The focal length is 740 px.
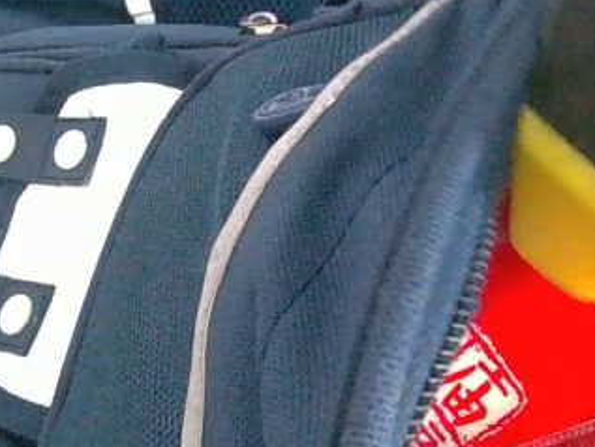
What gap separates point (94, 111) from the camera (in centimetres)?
24.0

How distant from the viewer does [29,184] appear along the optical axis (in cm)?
24.4

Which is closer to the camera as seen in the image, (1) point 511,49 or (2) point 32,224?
(1) point 511,49

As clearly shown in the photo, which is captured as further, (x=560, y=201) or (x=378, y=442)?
(x=560, y=201)

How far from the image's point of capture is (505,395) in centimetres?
14.0

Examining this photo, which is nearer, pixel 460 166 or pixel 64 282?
pixel 460 166

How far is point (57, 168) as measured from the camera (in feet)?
0.785

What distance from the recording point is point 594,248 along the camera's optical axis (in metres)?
0.099

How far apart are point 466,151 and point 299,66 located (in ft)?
0.361

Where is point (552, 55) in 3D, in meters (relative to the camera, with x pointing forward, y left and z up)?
(0.090, -0.030, 0.020)

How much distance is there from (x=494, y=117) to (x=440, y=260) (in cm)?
2.0

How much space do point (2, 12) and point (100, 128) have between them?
10.2 centimetres

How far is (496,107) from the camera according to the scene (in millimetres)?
86

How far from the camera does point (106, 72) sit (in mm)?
245

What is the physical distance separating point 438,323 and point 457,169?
0.017 m

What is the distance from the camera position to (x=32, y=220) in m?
0.239

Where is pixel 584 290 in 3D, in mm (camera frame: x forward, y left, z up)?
(108, -42, -10)
